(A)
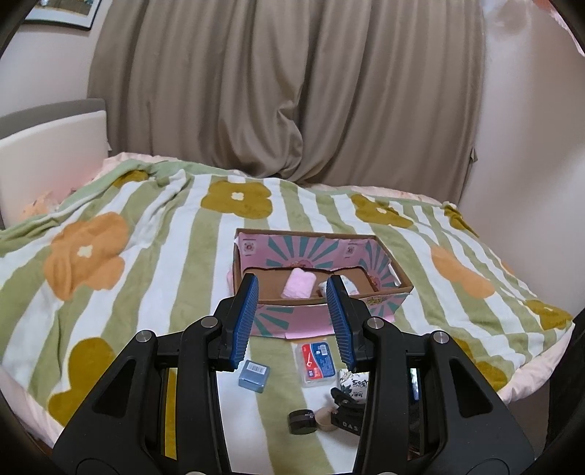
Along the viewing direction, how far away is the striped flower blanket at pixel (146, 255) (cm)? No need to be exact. 45 centimeters.
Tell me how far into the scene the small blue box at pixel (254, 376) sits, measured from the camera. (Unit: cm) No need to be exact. 26 centimeters.
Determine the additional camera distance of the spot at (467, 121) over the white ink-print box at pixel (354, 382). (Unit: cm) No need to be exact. 70 centimeters.
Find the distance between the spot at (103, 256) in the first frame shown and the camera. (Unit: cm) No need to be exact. 39 centimeters.
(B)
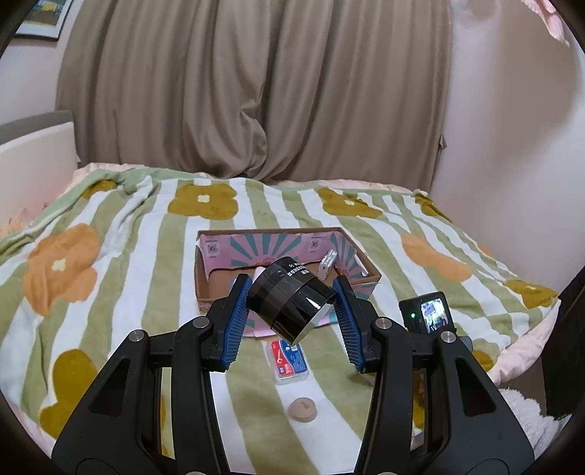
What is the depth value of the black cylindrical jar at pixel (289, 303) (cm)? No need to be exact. 9 centimeters.
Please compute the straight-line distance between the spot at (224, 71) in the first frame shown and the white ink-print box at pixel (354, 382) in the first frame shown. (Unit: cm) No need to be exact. 110 centimeters.
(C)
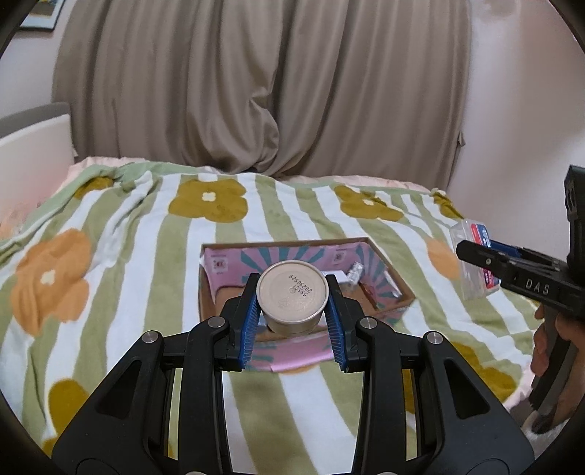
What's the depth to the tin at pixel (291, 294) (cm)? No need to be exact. 10 centimeters.
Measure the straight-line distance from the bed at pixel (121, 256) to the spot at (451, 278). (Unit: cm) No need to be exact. 81 centimeters.
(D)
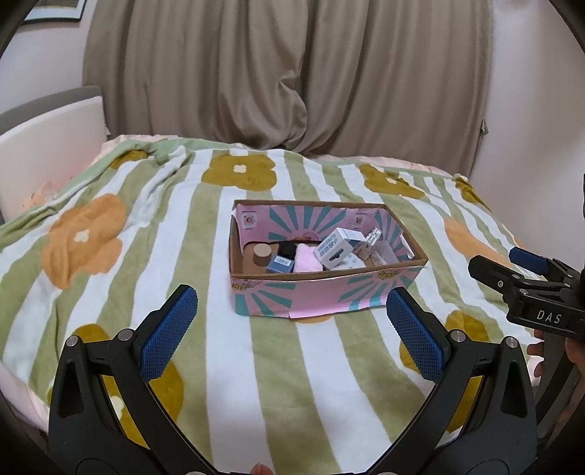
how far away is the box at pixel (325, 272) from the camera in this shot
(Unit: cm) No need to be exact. 29 centimeters.
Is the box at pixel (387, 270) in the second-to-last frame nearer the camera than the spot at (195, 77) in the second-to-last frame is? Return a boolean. True
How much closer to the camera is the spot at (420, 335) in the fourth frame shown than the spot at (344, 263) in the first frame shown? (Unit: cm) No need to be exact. 44 centimeters.
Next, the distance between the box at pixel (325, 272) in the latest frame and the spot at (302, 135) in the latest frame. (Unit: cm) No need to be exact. 78 centimeters.
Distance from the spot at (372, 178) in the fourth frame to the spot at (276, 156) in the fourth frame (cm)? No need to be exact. 37 centimeters.
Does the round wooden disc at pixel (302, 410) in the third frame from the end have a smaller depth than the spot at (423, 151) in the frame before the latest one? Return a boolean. True
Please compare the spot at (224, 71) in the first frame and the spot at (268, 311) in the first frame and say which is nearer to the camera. The spot at (268, 311) in the first frame.
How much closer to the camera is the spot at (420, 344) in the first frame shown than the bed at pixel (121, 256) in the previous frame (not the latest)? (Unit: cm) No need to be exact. 33 centimeters.
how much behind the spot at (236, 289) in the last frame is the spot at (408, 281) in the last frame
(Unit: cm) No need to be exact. 7 centimeters.
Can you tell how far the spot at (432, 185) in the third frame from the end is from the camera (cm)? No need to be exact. 122 centimeters.
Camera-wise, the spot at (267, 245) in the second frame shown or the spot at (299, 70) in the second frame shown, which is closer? The spot at (267, 245) in the second frame shown.
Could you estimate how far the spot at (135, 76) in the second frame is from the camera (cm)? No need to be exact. 68 centimeters.
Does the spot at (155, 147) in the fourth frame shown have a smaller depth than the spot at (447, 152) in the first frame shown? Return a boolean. True
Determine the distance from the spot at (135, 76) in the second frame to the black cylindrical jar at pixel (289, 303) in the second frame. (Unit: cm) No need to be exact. 117 centimeters.
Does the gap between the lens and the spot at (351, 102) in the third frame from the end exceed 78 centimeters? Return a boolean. True
